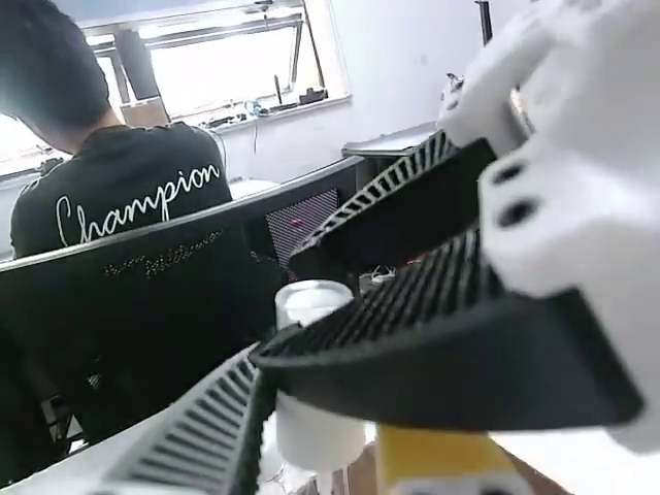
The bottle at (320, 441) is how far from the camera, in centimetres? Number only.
13.4
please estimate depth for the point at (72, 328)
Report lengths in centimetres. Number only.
57.7
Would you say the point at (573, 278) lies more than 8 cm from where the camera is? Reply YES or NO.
NO
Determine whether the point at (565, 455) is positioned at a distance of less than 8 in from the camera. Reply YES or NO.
NO
